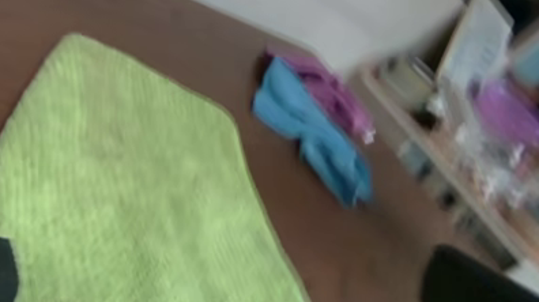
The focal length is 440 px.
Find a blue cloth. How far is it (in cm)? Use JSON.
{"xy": [286, 108], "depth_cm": 68.8}
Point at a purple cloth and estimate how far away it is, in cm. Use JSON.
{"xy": [335, 98], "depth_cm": 82.7}
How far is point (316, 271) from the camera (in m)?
0.45
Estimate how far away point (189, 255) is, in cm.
34.5
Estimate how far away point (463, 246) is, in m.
0.81
